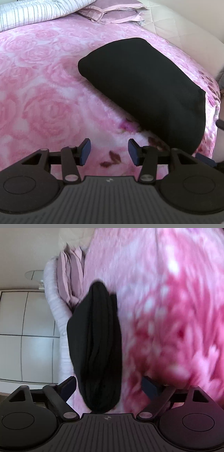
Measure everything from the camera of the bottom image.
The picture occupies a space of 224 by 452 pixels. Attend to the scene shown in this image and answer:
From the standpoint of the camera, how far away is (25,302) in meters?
1.96

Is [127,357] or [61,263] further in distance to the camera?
[61,263]

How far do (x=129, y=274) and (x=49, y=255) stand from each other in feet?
4.62

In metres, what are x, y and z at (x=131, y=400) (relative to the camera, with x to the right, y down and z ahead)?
(0.032, 0.099, 0.193)

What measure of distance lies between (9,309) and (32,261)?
1.24 metres

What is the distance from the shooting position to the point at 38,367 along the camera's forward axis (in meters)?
2.09

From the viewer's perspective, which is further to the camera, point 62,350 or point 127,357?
point 62,350

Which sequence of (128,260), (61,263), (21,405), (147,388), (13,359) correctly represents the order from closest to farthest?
(21,405) < (147,388) < (128,260) < (61,263) < (13,359)

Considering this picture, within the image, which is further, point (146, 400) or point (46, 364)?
point (46, 364)

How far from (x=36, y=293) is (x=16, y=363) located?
138.3 centimetres

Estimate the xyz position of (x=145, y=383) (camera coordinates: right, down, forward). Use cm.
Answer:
(3.3, 4.2, 11.6)

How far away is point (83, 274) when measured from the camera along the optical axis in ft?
2.74

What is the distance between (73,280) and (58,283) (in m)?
0.12

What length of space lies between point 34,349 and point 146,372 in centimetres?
239.9

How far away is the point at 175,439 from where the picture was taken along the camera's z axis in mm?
35

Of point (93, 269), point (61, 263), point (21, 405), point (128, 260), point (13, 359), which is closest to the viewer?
point (21, 405)

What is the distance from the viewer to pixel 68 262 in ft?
2.61

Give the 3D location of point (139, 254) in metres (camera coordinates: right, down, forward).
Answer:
(0.052, -0.159, 0.195)

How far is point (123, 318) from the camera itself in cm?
24.0

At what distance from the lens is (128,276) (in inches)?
9.15

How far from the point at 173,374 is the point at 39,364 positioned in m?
2.46

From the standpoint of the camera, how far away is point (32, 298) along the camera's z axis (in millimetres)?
2014

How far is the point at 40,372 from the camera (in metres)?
2.10
